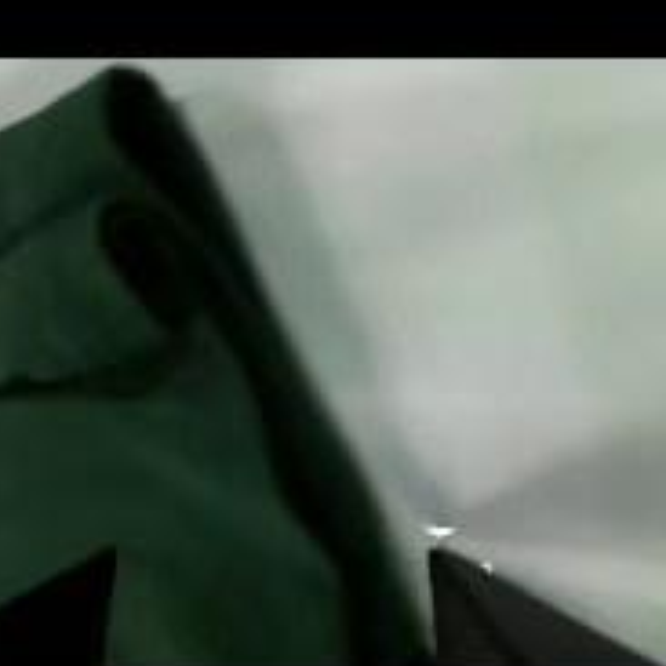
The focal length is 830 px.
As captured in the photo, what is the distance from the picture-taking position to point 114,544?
0.207 meters

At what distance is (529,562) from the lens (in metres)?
0.157

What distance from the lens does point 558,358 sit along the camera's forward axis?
139mm

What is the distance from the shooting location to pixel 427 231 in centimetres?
14.1

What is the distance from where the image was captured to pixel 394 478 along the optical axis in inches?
6.64

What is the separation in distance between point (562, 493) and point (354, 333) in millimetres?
47

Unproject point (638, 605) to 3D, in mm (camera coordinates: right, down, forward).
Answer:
(54, 48, 148)

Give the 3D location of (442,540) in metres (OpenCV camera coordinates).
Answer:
(0.023, 0.043, 0.171)

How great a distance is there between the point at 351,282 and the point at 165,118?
48 millimetres

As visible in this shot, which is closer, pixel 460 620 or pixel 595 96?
pixel 595 96

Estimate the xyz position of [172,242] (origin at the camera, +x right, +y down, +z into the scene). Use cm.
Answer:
(-3.2, -1.8, 16.7)

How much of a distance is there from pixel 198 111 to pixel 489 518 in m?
0.093

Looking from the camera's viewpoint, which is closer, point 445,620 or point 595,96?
point 595,96

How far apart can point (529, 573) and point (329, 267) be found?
0.069m

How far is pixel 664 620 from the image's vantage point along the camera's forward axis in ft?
0.480

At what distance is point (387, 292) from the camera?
0.149 meters

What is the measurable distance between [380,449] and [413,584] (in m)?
0.035

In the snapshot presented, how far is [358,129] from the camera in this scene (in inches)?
5.51

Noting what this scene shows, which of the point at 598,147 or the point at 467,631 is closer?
the point at 598,147

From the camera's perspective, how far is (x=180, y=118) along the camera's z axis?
0.159 metres
